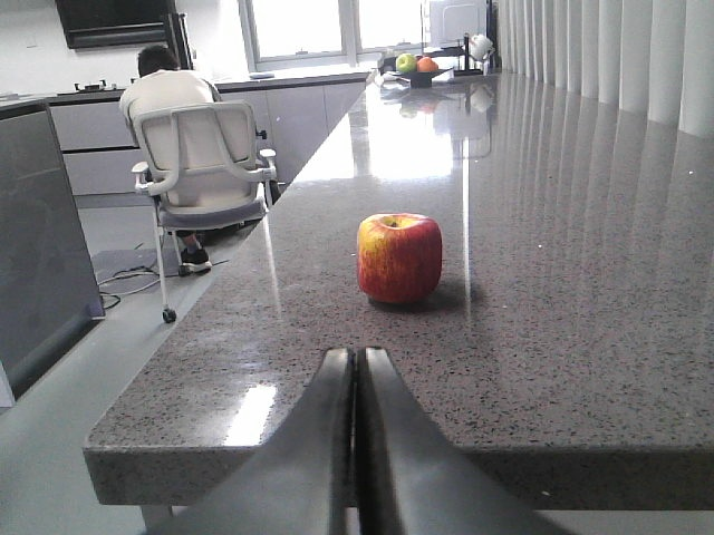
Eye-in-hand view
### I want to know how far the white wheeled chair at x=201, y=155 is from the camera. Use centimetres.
Looks like 211.9 cm.

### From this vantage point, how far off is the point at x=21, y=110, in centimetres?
It's roughly 201.6 cm from the lens.

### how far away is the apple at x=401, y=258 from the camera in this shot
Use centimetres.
The apple at x=401, y=258 sits about 40.0 cm away.

